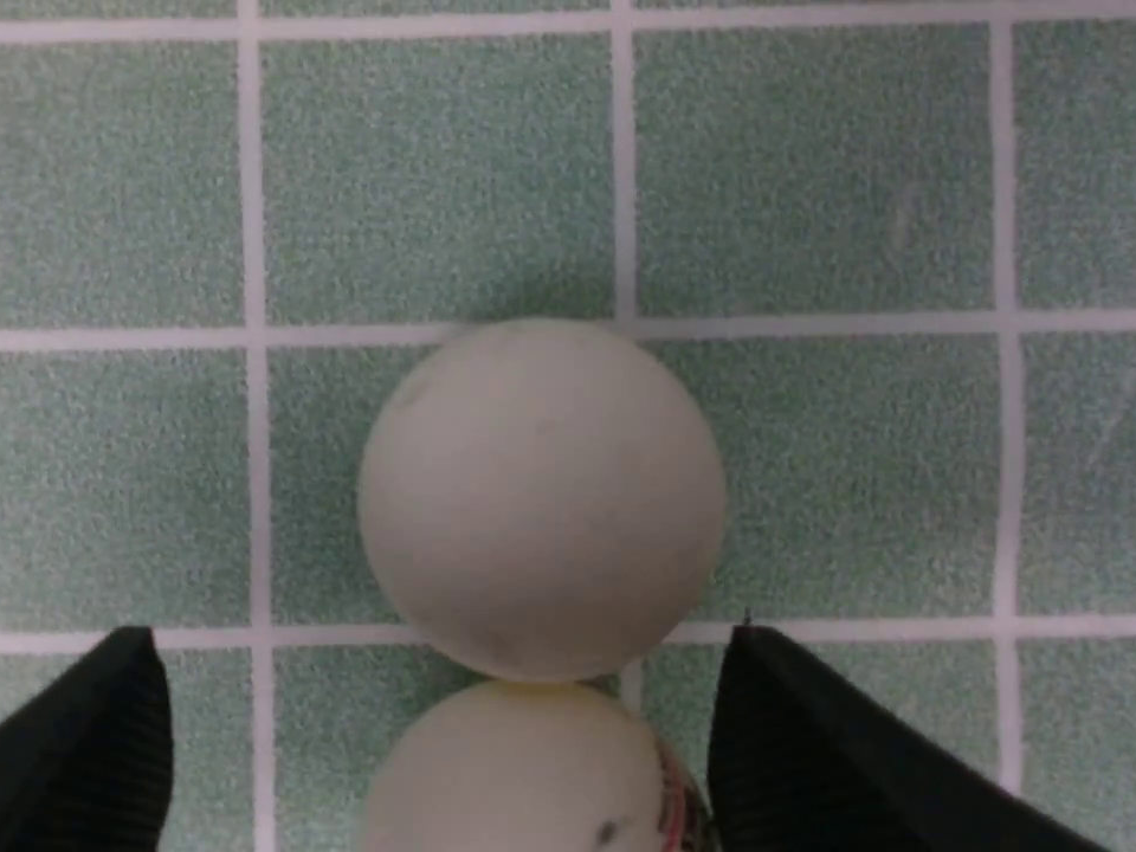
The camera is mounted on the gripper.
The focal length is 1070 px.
The scene depth at the white table tennis ball at [541, 507] is 4 in.
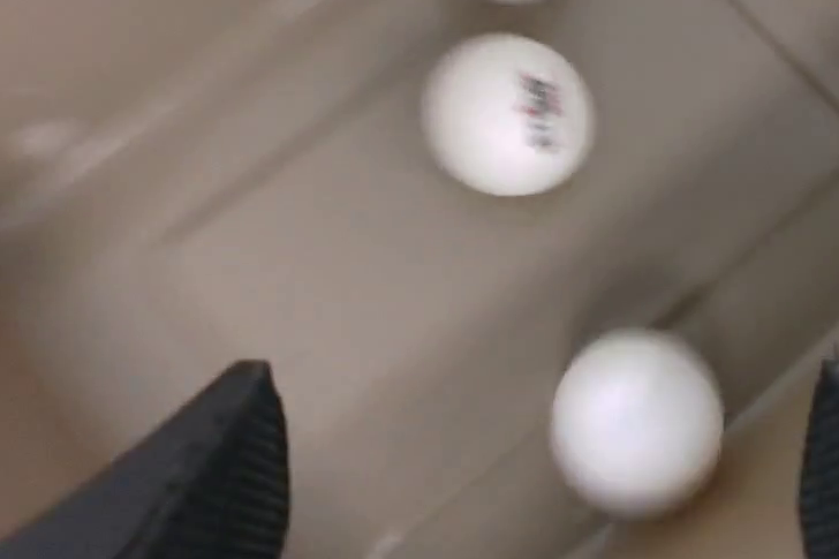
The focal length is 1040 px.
The scene depth at the plain ball at [636, 407] is 9 in.
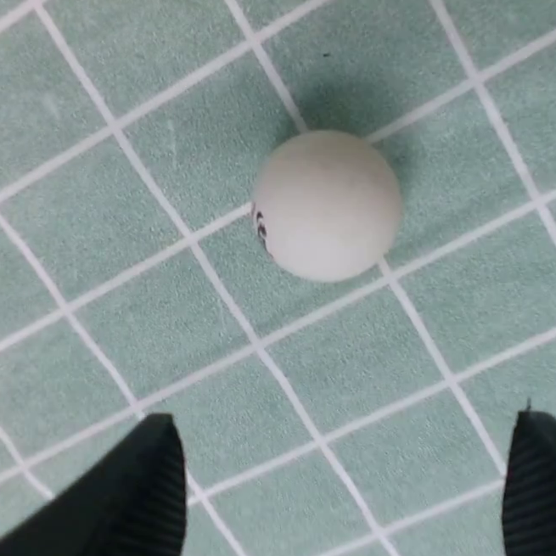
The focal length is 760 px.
The scene depth at the white table tennis ball is 7 in.
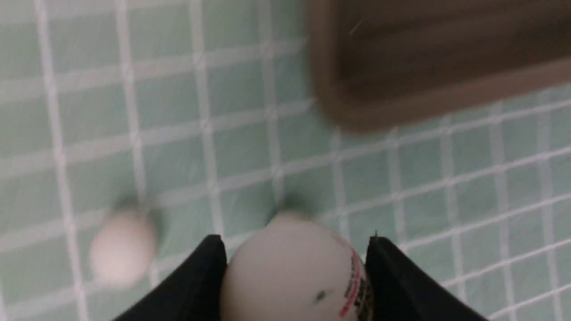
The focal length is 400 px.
The scene depth at the white table tennis ball at [123, 245] is 9 in.
